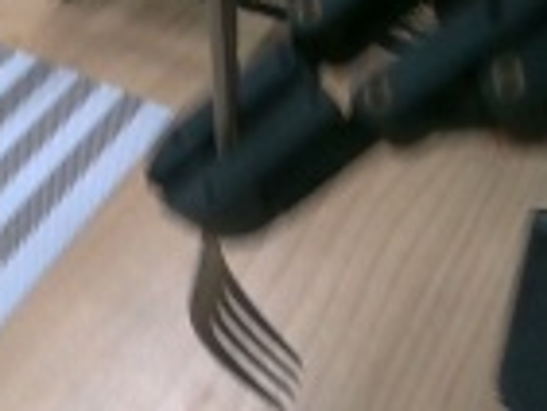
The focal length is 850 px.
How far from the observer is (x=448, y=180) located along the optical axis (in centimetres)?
34.3

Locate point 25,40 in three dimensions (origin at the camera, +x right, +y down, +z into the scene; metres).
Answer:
(-0.113, -0.076, 0.375)

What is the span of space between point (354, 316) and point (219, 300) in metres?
0.09

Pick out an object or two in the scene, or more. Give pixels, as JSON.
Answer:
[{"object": "fork", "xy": [223, 25]}]

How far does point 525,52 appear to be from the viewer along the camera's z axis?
15.5 cm

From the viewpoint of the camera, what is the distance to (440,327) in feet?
0.97

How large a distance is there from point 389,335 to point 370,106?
0.14m

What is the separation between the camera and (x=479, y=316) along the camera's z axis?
11.90 inches

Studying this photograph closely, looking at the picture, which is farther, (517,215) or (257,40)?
(257,40)

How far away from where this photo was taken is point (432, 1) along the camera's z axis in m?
0.19

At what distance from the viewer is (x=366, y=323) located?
11.56 inches

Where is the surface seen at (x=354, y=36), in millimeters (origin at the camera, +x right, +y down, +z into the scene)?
(16, -36, 190)

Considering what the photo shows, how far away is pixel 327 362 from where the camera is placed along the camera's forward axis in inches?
11.07

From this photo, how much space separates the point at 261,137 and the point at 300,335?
0.423 ft

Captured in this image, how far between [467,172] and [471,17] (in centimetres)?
19.3

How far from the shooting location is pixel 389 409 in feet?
0.90
